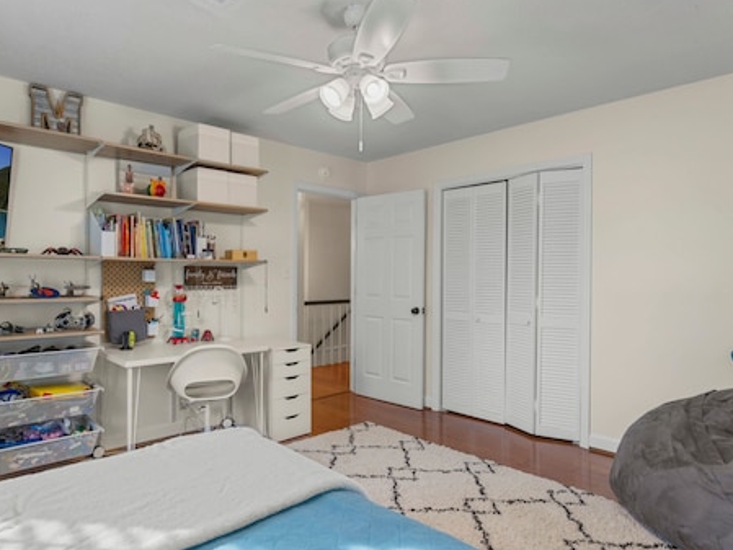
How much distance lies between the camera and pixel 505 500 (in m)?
2.75

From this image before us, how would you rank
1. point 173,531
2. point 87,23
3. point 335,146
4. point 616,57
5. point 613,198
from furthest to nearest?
1. point 335,146
2. point 613,198
3. point 616,57
4. point 87,23
5. point 173,531

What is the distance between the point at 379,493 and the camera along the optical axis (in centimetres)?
276

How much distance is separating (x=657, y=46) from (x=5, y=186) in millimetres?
3642

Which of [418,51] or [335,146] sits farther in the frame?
[335,146]

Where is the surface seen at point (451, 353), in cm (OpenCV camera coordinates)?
(74, 70, 452)

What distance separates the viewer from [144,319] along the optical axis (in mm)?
3375

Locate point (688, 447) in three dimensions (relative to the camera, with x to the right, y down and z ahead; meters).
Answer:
(1.49, 0.81, 2.44)

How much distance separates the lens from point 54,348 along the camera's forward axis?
9.65 feet

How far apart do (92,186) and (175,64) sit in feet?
3.59

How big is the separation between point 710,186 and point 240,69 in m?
2.91

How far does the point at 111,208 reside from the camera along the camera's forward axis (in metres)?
3.34

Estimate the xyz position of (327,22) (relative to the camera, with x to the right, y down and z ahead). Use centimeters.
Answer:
(-19, -118, 232)

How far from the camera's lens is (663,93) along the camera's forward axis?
132 inches

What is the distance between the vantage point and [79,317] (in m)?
3.12

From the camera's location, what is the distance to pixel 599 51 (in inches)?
108

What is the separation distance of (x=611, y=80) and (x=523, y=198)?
107 cm

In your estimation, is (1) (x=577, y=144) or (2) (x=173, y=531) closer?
(2) (x=173, y=531)

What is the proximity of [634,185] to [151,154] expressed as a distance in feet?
10.7

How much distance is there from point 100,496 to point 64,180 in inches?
98.5

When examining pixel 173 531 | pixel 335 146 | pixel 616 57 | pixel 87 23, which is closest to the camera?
pixel 173 531

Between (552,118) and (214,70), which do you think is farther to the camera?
(552,118)

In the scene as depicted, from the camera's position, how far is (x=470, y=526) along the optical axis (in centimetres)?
245
